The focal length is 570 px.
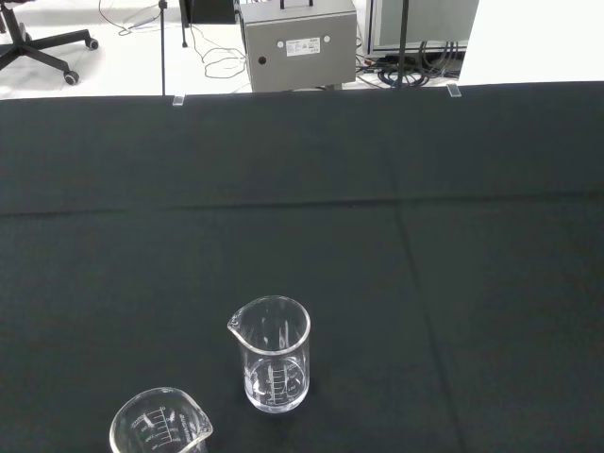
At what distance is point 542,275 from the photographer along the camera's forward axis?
2.268ft

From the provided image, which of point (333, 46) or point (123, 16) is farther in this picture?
point (123, 16)

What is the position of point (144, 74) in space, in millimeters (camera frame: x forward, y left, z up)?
(2402, 661, 636)

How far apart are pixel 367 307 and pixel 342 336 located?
5.2cm

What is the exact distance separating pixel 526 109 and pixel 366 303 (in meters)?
0.538

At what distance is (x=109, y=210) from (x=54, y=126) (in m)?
0.266

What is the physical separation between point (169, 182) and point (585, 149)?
2.076 feet

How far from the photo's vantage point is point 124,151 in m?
0.906

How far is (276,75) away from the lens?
6.648 feet

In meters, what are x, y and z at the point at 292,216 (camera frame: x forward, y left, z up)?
(0.780, 0.017, 0.015)

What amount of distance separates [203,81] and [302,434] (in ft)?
6.587

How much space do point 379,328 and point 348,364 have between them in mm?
59

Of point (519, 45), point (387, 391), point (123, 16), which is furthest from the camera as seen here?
point (123, 16)

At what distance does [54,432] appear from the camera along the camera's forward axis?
54.3 centimetres

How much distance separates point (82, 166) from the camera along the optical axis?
34.45 inches

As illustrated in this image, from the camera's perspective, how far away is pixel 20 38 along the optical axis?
230.9 centimetres

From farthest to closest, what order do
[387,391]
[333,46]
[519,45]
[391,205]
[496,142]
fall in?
[333,46], [519,45], [496,142], [391,205], [387,391]

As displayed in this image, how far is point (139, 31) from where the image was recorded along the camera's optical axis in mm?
2723

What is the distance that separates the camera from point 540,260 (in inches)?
27.99

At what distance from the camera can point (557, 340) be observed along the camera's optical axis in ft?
2.027

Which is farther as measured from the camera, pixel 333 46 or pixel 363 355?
pixel 333 46

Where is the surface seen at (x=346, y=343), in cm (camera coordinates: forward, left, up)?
(61.6, -4.5, -12.5)

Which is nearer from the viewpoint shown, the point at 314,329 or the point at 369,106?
the point at 314,329
